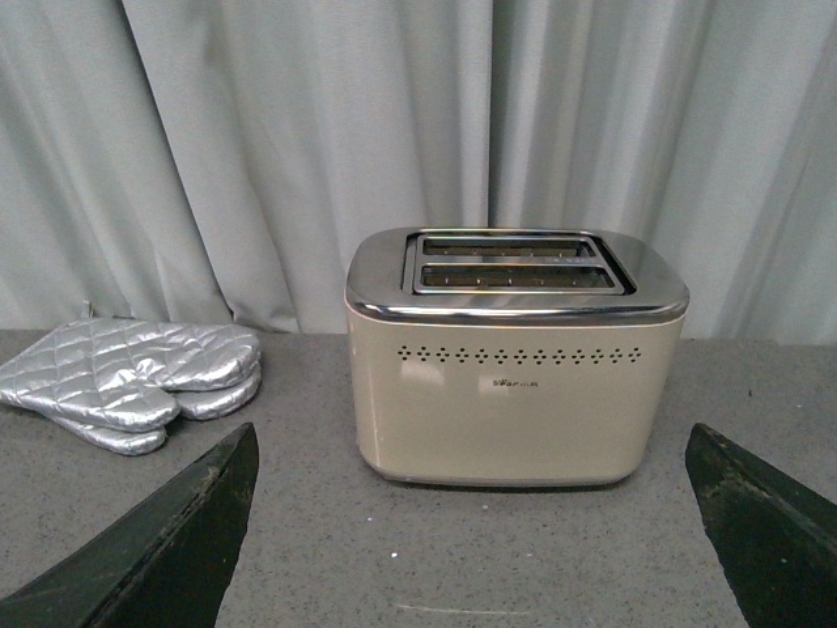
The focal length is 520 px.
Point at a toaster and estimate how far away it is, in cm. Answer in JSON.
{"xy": [513, 349], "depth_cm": 35.3}
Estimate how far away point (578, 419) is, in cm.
38.5
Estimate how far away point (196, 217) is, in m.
0.57
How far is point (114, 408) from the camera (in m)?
0.48
